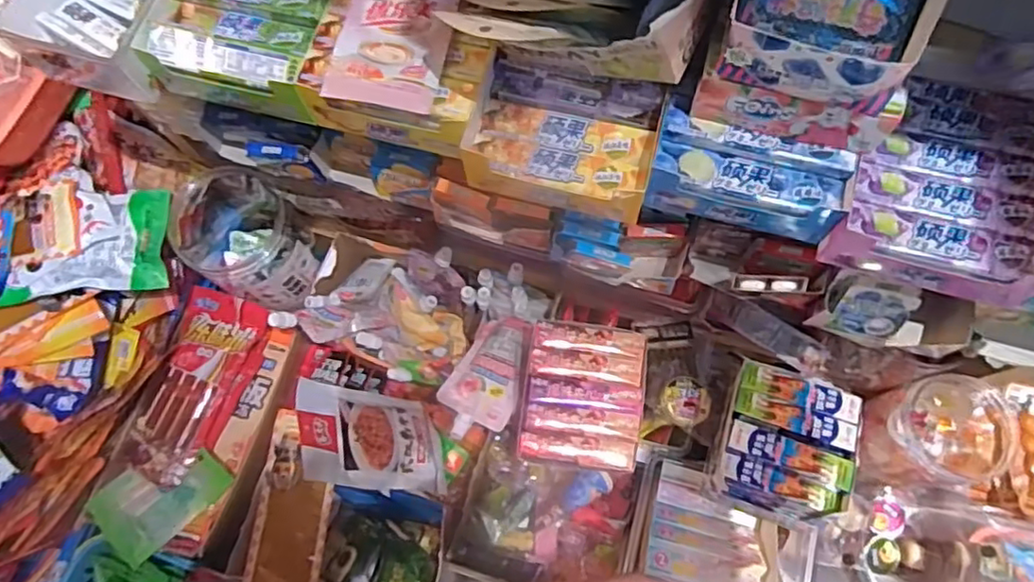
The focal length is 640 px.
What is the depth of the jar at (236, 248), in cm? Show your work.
Edge pixels: (182, 187), (307, 297)
Physical size ≈ 20.5 cm
Apparent size = √((307 − 182)² + (297 − 187)²) = 167 px
Depth = focal length × physical size ÷ apparent size = 640 × 20.5 ÷ 167 = 78.6 cm
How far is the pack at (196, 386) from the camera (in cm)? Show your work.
Edge pixels: (239, 298), (154, 482)
Physical size ≈ 24.7 cm
Apparent size = √((239 − 154)² + (482 − 298)²) = 203 px
Depth = focal length × physical size ÷ apparent size = 640 × 24.7 ÷ 203 = 77.9 cm
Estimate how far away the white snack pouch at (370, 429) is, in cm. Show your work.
Edge pixels: (298, 428), (442, 451)
Physical size ≈ 17.2 cm
Apparent size = √((442 − 298)² + (451 − 428)²) = 146 px
Depth = focal length × physical size ÷ apparent size = 640 × 17.2 ÷ 146 = 75.4 cm
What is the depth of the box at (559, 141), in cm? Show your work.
Edge pixels: (470, 118), (653, 158)
Physical size ≈ 13.9 cm
Apparent size = √((653 − 470)² + (158 − 118)²) = 187 px
Depth = focal length × physical size ÷ apparent size = 640 × 13.9 ÷ 187 = 47.6 cm
